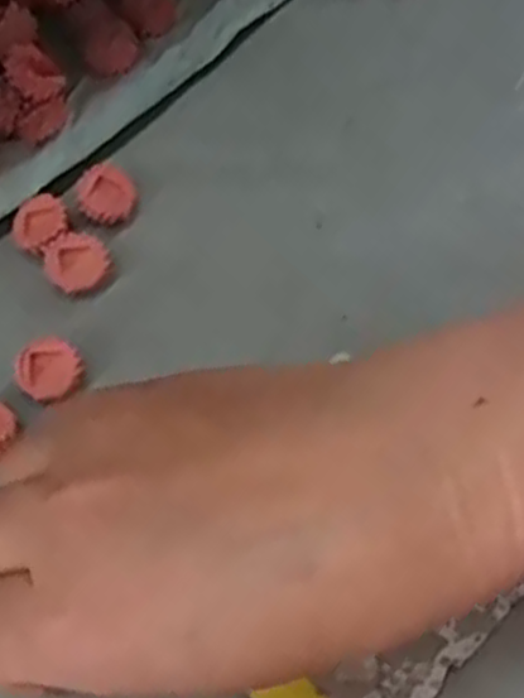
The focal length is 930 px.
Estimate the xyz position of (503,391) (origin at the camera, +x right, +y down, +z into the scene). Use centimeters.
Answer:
(4.6, 0.8, 17.8)

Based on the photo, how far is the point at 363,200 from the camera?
0.33 meters

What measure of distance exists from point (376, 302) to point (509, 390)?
13.0cm

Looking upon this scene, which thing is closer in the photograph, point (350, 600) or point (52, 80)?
point (350, 600)

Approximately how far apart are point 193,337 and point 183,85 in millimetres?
98

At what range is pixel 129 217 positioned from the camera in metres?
0.32

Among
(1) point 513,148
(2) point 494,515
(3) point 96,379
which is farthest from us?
(1) point 513,148

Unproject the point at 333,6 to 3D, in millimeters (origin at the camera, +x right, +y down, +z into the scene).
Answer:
(28, -132, 364)

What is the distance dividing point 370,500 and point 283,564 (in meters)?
0.02

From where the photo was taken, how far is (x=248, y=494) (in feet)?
0.59

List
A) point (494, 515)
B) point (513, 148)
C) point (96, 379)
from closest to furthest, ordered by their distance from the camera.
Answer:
1. point (494, 515)
2. point (96, 379)
3. point (513, 148)

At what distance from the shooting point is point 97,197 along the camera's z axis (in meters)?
0.32

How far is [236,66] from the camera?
352 millimetres

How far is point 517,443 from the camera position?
0.569ft

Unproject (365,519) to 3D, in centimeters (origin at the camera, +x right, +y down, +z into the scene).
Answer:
(1.9, 3.2, 17.3)

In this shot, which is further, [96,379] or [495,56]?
[495,56]

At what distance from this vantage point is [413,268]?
31.4 centimetres

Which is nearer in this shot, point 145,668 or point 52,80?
point 145,668

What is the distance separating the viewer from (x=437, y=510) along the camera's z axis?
0.564ft

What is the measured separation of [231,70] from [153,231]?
0.07 m

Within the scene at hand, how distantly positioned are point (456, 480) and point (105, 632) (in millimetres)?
74

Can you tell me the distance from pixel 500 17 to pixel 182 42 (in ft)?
0.40

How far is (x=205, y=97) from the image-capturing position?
1.129 feet
